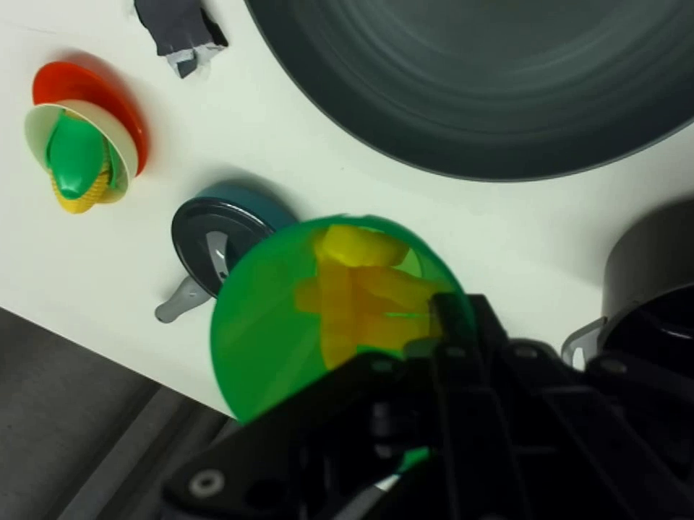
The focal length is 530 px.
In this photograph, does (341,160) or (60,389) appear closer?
(341,160)

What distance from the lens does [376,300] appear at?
17.1cm

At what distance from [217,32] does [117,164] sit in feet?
0.404

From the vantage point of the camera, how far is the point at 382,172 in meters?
0.337

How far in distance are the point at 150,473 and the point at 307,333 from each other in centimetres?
88.8

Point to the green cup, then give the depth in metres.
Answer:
(270,339), 0.179 metres

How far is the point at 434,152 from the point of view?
28.3 cm

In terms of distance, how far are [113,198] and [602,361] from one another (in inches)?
13.97

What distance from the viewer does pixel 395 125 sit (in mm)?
288

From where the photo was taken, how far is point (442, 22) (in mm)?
267

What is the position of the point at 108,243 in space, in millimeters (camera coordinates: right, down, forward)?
(-214, -15, 482)

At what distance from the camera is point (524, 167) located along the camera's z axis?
0.874 ft

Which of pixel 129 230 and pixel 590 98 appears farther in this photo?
pixel 129 230

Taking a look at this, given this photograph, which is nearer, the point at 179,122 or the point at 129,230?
the point at 179,122

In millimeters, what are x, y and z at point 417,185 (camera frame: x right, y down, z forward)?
(45, -47, 334)

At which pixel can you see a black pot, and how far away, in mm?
[690,245], 251 mm

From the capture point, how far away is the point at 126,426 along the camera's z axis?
0.992 meters

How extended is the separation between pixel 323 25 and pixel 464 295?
186 millimetres

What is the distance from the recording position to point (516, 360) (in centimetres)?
12.3
